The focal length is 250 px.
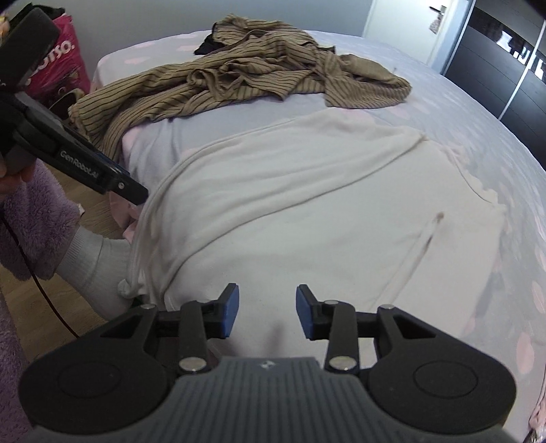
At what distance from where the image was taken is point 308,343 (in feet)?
0.64

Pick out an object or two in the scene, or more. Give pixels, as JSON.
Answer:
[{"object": "pink bag", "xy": [58, 65]}]

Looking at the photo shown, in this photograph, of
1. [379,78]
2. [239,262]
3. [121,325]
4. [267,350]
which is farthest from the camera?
[379,78]

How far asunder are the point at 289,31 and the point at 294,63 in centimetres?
33.9

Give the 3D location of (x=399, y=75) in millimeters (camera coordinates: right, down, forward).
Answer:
(478, -566, 727)

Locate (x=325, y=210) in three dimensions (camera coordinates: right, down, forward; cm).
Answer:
(6.1, -2.1, 27.6)

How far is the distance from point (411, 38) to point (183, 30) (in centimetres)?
212.5

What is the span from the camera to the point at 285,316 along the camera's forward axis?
0.21 metres

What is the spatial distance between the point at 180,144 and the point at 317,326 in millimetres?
295

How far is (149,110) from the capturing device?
325 mm

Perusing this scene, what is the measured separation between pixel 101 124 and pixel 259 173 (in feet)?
0.97

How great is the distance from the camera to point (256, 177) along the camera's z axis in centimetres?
28.7

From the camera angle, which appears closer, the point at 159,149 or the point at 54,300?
the point at 159,149

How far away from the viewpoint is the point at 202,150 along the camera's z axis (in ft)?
0.97

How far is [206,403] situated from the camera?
0.141 ft

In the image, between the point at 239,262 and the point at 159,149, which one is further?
the point at 159,149

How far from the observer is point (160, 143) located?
304mm

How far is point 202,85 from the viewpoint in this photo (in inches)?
14.38
